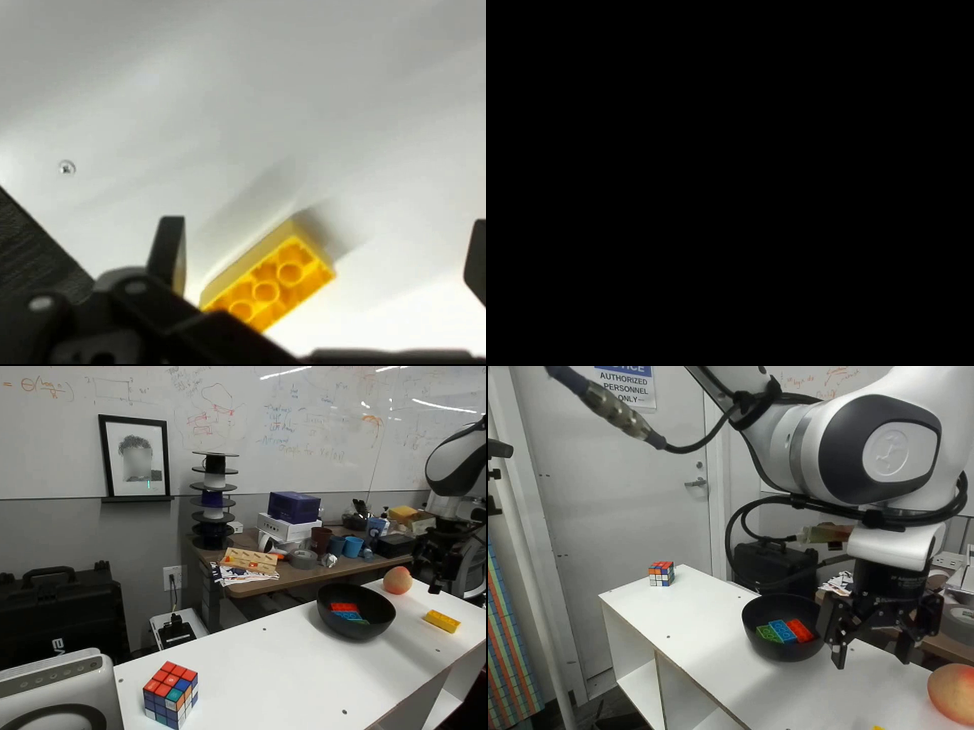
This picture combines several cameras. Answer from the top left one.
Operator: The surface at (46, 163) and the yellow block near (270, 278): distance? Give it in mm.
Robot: 122 millimetres
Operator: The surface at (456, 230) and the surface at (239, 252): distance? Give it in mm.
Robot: 109 millimetres
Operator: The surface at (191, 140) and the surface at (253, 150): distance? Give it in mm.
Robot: 30 millimetres
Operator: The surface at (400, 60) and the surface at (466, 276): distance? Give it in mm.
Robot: 110 millimetres
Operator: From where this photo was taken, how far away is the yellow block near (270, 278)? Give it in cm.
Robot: 24.9 centimetres
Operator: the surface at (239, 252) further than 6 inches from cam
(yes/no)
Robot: Yes
